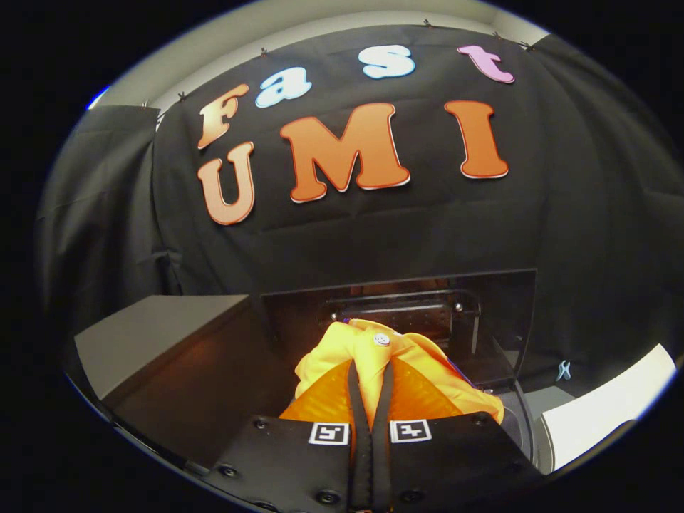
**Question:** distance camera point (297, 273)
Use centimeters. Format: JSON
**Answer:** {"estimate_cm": 76.4}

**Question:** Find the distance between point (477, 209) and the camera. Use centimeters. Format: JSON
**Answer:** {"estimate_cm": 56.4}

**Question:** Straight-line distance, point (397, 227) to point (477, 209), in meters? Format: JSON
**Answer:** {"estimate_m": 0.247}

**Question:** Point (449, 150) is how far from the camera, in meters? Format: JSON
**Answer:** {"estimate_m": 0.542}

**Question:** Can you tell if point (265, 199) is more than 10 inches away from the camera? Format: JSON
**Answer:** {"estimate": true}

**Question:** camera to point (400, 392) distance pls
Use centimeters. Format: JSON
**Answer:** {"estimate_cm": 9.0}

